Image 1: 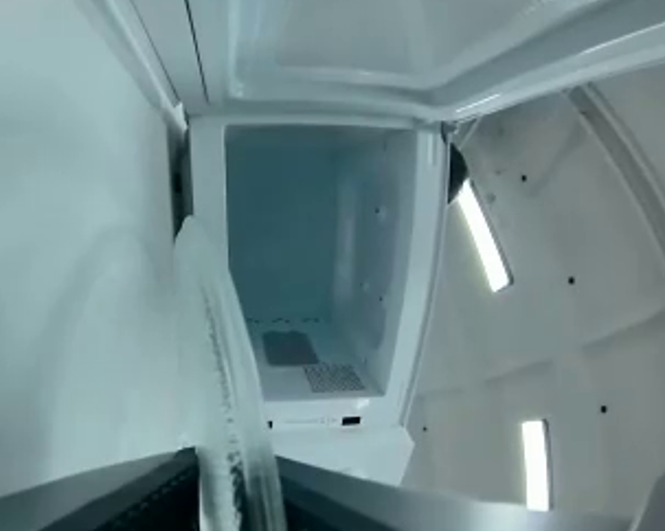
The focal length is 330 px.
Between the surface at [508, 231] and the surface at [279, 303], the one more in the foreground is the surface at [279, 303].
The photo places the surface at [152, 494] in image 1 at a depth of 64 mm.
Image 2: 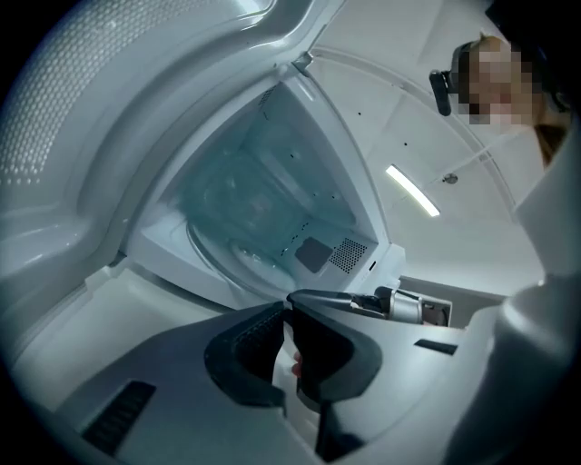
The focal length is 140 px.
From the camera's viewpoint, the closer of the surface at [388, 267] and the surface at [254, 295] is the surface at [254, 295].
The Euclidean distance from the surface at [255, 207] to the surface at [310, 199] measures 149 mm.
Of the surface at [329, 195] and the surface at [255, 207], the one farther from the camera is the surface at [255, 207].
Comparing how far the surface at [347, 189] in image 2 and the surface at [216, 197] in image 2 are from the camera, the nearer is the surface at [347, 189] in image 2.
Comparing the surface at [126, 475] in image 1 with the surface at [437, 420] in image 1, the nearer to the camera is the surface at [126, 475] in image 1.
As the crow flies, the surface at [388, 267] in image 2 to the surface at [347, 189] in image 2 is 186 mm.
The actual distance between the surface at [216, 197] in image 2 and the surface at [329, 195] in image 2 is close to 262 mm.
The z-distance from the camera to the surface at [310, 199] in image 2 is 347 mm.
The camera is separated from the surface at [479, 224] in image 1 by 2859 mm.
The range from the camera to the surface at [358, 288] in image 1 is 511 mm.
